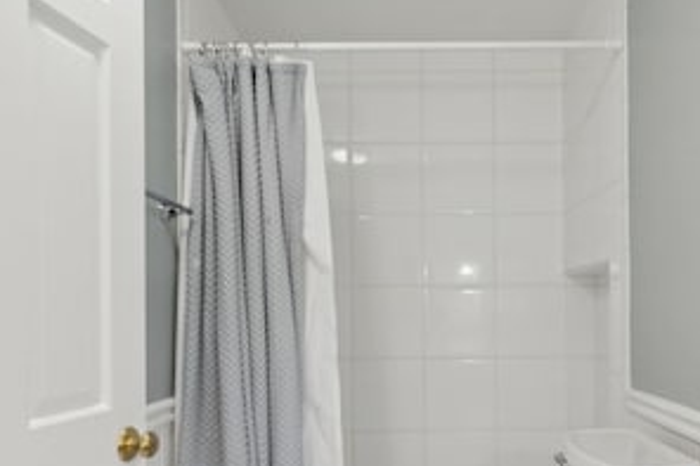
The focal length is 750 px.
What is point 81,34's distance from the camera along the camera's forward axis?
4.15 feet

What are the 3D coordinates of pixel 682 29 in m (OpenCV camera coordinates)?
(0.78, -0.47, 1.71)

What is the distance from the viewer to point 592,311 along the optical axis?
2989 mm

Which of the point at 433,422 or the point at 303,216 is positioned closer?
the point at 303,216

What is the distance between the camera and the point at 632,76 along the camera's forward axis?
2085 mm

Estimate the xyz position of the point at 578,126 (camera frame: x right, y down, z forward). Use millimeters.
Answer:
(865, -396, 2771)

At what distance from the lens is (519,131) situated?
312cm

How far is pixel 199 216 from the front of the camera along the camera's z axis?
2.16 m

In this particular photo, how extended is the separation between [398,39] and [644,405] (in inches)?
69.1

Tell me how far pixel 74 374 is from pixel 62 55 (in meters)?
0.50

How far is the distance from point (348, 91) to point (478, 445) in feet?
5.17

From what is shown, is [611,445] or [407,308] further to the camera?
[407,308]

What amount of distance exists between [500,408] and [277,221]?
143 centimetres

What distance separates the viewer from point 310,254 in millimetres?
2182

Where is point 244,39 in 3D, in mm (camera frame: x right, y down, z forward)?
(-394, -742, 2999)

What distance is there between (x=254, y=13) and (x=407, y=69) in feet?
2.29

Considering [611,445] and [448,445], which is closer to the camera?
[611,445]

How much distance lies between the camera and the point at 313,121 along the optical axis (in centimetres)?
225

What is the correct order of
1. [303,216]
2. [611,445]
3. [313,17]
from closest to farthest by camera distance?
[611,445] < [303,216] < [313,17]

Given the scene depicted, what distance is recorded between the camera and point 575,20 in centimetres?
276

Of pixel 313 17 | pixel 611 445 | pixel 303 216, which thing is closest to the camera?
pixel 611 445

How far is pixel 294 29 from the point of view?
116 inches

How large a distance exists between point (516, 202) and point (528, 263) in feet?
0.86
